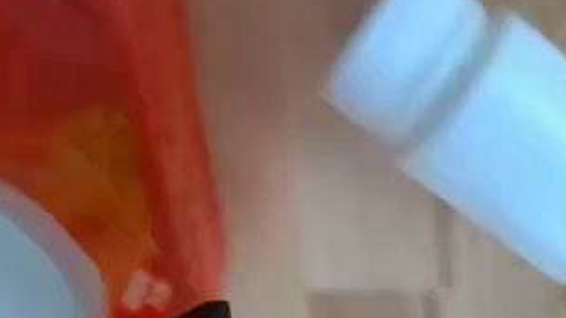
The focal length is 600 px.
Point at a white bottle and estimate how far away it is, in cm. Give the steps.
Position in the image: (498, 121)
Opposite edges: (453, 204), (563, 56)
Apparent size = √((563 − 453)² + (204 − 56)²) = 184 px
Physical size ≈ 3.8 cm
Distance = focal length × physical size / apparent size = 600 × 3.8 / 184 = 12.4 cm
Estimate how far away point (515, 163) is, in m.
0.120
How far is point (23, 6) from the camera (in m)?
0.149
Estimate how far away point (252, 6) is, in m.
0.146
